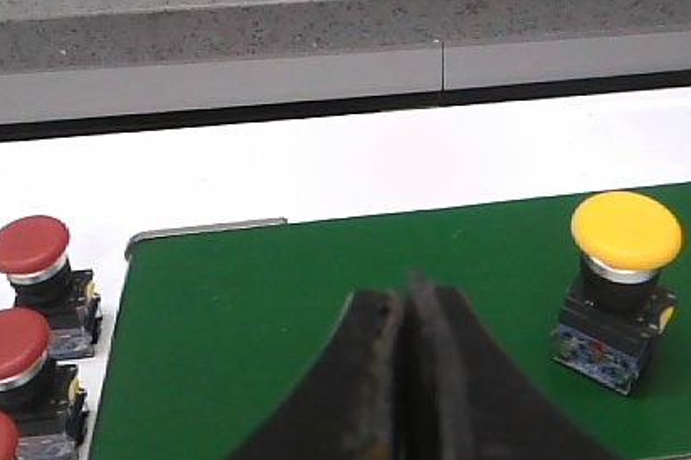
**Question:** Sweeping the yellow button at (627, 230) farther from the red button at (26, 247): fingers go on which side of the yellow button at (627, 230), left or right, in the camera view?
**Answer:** left

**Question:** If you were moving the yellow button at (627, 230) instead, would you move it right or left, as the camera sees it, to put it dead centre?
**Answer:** left

